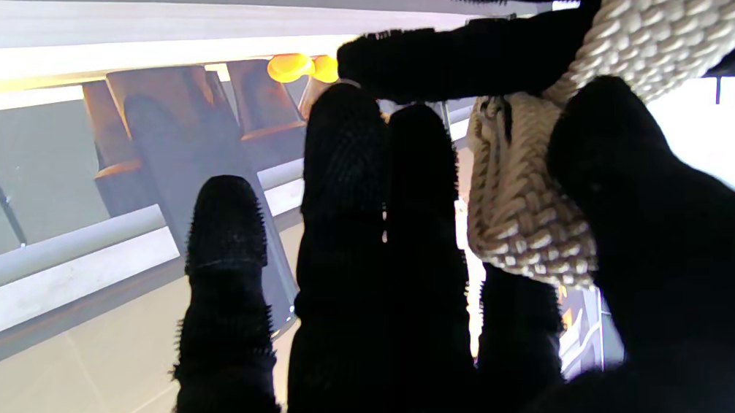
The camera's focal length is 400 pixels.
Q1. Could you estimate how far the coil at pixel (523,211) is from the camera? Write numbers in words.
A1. Nine centimetres.

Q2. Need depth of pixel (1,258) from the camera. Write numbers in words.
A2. Twenty-seven centimetres.

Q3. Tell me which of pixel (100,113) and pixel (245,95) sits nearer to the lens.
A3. Pixel (100,113).

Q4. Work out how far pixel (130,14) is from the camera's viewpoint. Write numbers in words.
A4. Thirty-two centimetres.

